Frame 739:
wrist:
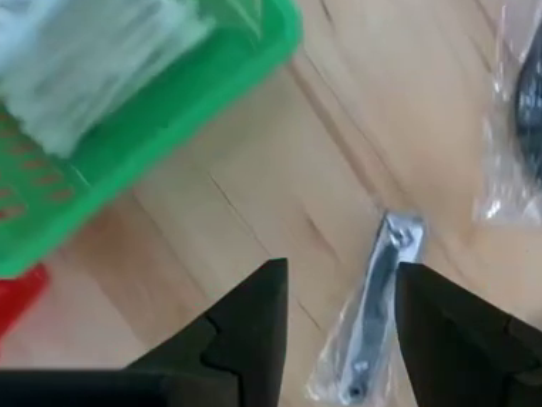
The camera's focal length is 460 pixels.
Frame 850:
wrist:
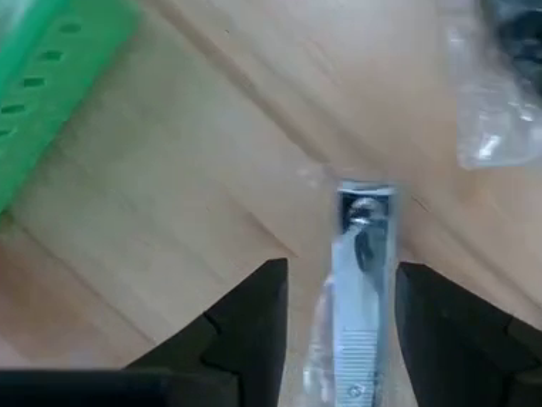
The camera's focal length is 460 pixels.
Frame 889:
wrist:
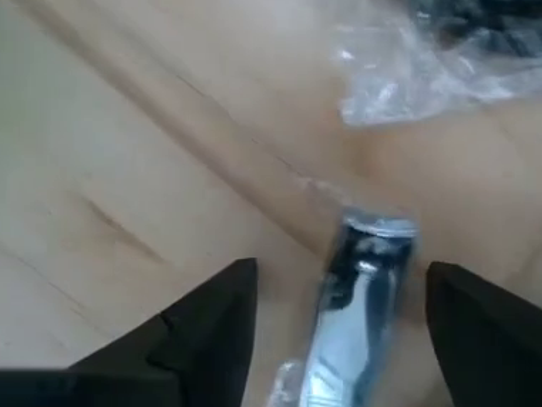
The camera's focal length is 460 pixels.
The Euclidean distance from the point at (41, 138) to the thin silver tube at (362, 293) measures 8.1cm.
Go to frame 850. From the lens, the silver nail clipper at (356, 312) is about 12.9cm away.
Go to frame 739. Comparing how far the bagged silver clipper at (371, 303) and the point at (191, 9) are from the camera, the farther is the bagged silver clipper at (371, 303).
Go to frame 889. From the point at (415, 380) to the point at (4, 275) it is 10.2cm.
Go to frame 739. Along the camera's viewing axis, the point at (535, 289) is 17.5cm out.
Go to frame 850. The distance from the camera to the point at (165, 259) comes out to 14.3cm.
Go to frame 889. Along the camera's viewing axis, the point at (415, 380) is 11.0cm out.
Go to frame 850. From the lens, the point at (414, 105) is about 12.6cm away.
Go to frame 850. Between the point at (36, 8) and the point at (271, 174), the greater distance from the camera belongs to the point at (271, 174).
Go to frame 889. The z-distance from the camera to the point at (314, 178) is 10.4cm.
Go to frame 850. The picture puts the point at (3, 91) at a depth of 8.3cm.
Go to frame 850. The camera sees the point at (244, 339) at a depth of 6.8cm.
